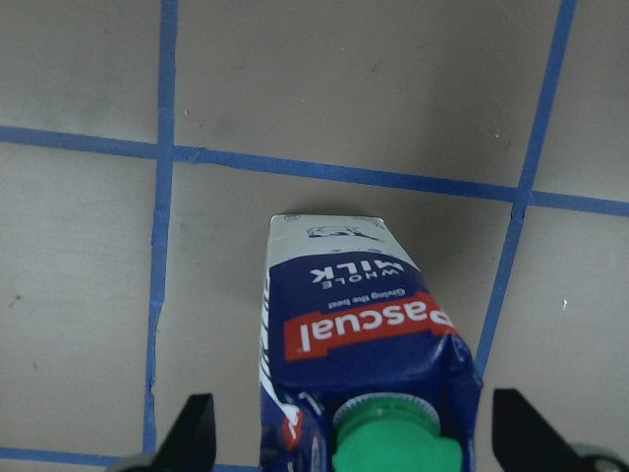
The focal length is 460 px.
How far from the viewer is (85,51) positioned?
26.7cm

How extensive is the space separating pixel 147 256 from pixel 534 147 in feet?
0.864

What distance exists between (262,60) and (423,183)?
12.7 cm

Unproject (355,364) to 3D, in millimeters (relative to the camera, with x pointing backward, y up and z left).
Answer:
(-133, -37, -11)

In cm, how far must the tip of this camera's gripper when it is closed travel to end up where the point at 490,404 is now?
23.8

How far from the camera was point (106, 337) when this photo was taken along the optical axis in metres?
0.320

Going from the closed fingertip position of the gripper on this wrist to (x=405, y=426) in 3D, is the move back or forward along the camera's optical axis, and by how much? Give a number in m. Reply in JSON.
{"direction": "back", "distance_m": 0.037}

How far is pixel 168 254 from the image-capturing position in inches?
12.00

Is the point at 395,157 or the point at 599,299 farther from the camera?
the point at 599,299

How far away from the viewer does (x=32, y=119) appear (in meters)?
0.276

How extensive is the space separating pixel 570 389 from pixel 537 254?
0.119 m

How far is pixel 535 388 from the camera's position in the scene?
34.9 cm

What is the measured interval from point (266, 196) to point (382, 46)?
0.116 meters

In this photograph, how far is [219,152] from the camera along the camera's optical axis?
28.8 centimetres

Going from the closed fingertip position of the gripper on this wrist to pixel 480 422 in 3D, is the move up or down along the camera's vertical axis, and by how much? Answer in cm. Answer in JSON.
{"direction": "down", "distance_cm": 8.8}

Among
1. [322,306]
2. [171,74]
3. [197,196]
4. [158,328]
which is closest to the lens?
[322,306]

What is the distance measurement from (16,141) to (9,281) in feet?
0.311

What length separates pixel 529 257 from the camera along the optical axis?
318 mm

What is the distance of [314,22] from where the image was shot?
26.9cm

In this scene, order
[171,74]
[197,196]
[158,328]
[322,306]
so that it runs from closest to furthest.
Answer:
1. [322,306]
2. [171,74]
3. [197,196]
4. [158,328]

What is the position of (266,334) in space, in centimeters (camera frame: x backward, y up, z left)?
(-15.5, -3.4, 1.7)

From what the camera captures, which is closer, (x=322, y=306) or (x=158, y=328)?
(x=322, y=306)

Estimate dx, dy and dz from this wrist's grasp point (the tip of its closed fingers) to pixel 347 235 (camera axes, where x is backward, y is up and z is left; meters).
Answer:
(-0.067, 0.058, -0.004)

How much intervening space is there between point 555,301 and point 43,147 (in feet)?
1.177

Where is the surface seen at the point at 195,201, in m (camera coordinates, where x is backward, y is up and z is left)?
(-0.296, 0.023, 0.079)

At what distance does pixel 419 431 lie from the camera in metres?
0.124
